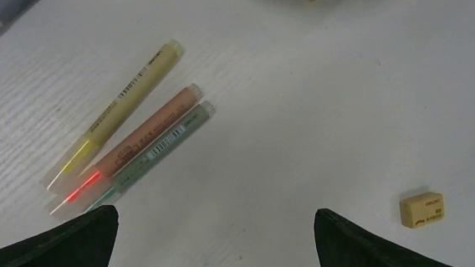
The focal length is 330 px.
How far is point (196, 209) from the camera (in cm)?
22.4
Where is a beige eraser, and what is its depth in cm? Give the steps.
Location: (421, 209)
Edge pixels: (401, 216), (443, 203)
Span in the image = sqrt((443 - 401)^2 + (216 - 203)^2) = 44 px
Physical span ≈ 3.7 cm
Depth = focal length * physical span / span in the image = 330 * 3.7 / 44 = 27.8 cm
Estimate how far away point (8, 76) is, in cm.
18.7
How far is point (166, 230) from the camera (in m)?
0.22
